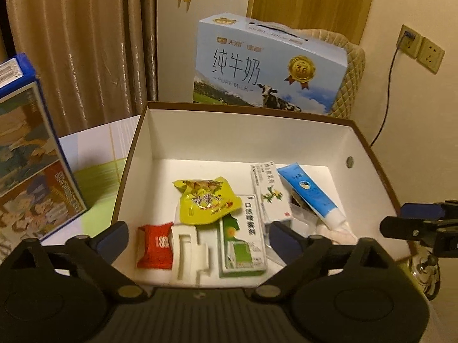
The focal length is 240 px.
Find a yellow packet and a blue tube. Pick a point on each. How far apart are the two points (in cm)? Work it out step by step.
Yellow packet: pixel (205, 200), depth ~ 31.5 cm
Blue tube: pixel (293, 173), depth ~ 36.6 cm
Gap across the image ~ 15.0 cm
Depth gap = 36.6 - 31.5 = 5.1 cm
Total distance = sqrt(gap across the image**2 + depth gap**2) = sqrt(15.0**2 + 5.1**2) = 15.8 cm
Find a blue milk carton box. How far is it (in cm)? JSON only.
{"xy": [251, 62], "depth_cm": 38.0}
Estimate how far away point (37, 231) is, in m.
0.263
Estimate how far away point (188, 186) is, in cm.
33.6
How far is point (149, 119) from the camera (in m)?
0.343
